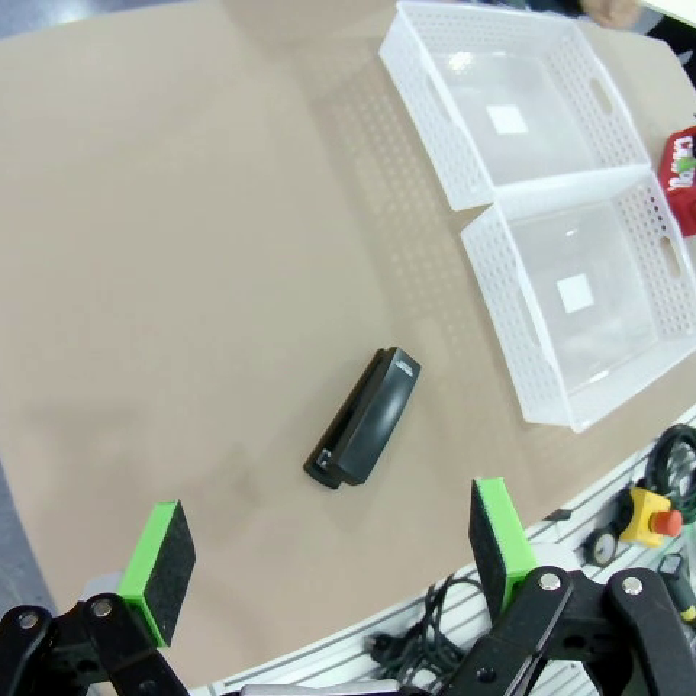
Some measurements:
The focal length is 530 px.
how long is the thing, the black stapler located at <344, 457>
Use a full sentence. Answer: The span of the black stapler located at <344, 457> along its longest direction is 12.0cm.
